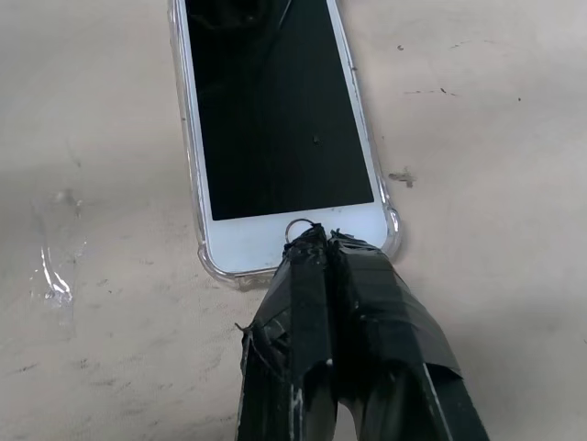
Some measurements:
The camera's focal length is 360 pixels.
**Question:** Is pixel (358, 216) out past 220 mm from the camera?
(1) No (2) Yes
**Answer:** 1

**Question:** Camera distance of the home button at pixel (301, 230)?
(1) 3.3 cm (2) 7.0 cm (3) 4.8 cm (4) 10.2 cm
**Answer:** 4

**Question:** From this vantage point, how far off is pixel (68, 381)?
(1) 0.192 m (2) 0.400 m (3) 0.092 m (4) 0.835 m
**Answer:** 3

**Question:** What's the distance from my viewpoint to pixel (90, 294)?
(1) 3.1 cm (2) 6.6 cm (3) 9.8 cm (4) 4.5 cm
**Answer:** 3

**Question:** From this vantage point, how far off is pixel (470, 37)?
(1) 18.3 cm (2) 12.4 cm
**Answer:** 2

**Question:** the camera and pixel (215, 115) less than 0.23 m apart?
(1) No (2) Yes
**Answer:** 2

